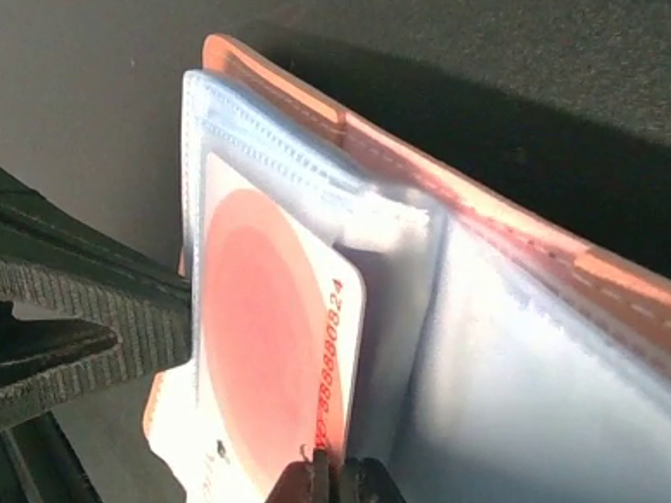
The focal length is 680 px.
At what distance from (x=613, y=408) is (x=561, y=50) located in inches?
1.78

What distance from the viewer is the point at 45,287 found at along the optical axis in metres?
0.129

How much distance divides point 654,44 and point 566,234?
0.079 feet

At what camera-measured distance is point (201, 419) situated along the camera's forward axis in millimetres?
134

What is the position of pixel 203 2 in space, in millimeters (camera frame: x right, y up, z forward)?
(-31, 59, 159)

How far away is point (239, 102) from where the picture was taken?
0.371ft

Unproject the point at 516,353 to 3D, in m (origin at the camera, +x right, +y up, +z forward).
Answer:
(0.022, -0.013, 0.084)

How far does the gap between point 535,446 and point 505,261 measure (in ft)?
0.075

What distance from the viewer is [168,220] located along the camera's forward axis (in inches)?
6.86

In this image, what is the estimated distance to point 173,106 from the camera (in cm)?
17.1

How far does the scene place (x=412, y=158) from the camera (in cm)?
9.4

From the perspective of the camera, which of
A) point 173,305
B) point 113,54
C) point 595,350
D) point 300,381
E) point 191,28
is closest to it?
point 595,350

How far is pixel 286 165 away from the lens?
0.101m

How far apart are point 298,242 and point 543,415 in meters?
0.040

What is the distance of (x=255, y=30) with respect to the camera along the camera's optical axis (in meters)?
0.142

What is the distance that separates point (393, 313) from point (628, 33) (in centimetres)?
4.5

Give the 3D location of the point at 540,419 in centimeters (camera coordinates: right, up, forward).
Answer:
(2.5, -2.0, 8.2)

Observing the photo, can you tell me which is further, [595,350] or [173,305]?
[173,305]

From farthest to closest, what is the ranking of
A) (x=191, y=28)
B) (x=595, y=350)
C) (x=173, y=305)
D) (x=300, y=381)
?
1. (x=191, y=28)
2. (x=173, y=305)
3. (x=300, y=381)
4. (x=595, y=350)

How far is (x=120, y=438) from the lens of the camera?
20.4cm

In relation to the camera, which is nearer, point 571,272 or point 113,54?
point 571,272

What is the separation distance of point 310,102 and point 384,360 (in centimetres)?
4.3

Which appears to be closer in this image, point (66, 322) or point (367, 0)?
point (367, 0)
